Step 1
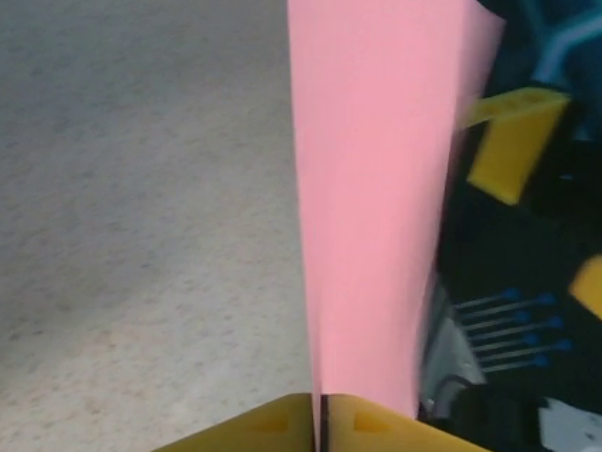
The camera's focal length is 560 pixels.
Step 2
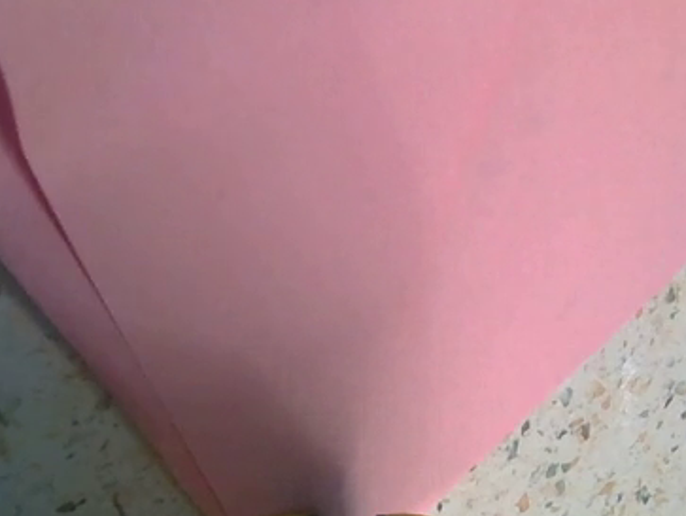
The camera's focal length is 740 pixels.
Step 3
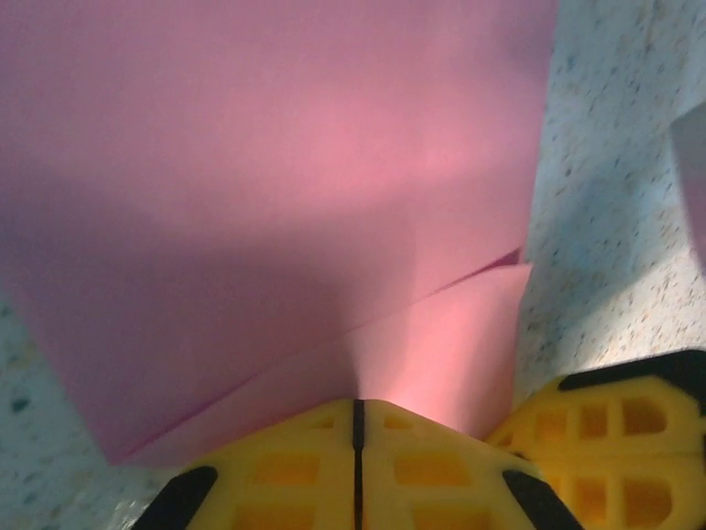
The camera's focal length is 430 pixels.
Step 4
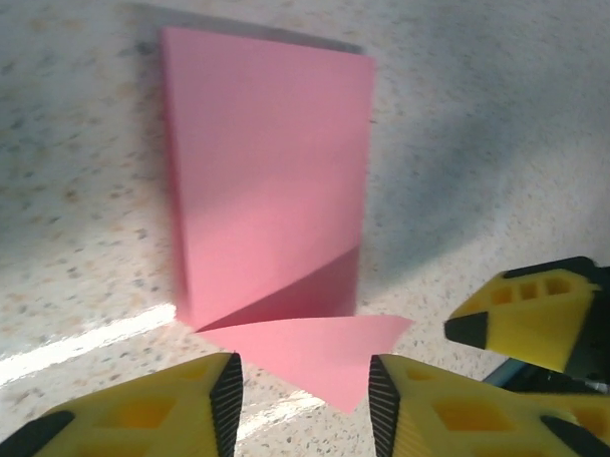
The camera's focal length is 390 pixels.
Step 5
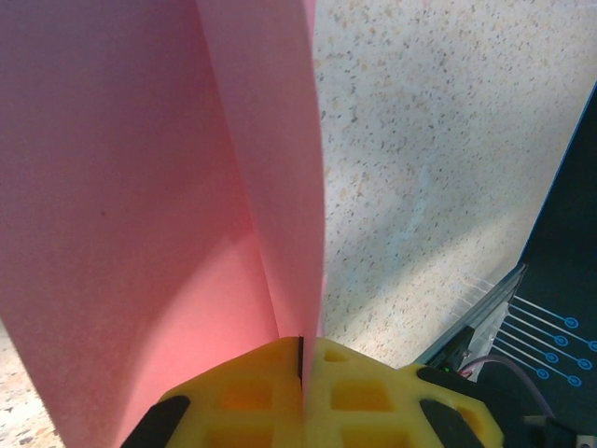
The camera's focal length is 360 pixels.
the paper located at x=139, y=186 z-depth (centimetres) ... 9.2
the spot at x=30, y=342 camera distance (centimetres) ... 8.7
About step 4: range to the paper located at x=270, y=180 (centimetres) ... 15.5
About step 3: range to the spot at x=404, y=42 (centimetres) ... 7.1
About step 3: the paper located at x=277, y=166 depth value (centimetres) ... 6.7
